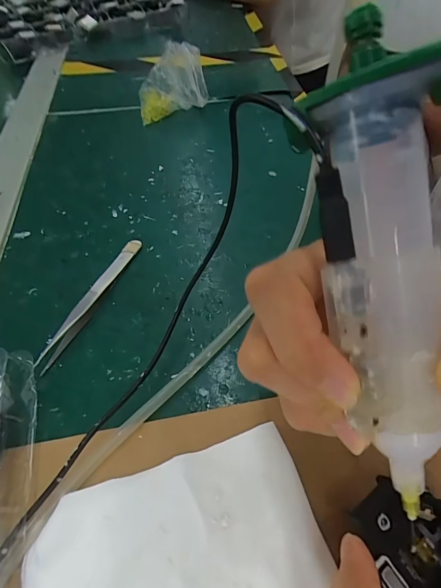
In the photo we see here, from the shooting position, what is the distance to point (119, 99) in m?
0.408

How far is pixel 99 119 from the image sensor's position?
387mm

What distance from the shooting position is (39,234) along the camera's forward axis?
28.1cm

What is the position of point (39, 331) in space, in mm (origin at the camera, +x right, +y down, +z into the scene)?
(-117, 24, 226)

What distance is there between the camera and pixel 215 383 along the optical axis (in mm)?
201

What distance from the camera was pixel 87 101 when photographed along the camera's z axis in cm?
41.1

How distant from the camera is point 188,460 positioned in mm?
169

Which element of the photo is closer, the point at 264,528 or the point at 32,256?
the point at 264,528

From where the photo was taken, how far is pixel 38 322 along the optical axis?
0.231 meters

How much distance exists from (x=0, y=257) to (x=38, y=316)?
0.070m

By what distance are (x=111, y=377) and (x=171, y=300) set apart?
64mm

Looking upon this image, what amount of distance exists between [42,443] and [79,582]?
6.6 centimetres

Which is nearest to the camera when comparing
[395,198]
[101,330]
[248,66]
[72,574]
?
[395,198]

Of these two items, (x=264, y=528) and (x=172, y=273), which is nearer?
(x=264, y=528)

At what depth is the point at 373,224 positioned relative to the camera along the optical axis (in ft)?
0.352

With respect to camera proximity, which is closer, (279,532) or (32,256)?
(279,532)

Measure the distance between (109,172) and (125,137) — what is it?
0.068m

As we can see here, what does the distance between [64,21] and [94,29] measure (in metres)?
0.069

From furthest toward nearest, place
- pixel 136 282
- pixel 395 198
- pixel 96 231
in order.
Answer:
pixel 96 231 → pixel 136 282 → pixel 395 198

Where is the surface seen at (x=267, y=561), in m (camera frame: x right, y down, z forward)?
(0.020, 0.113, 0.146)

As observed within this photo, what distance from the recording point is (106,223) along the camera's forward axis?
28.7 cm

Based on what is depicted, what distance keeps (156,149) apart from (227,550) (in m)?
0.326

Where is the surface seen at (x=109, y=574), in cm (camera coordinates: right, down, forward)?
(-4.6, 11.6, 14.4)
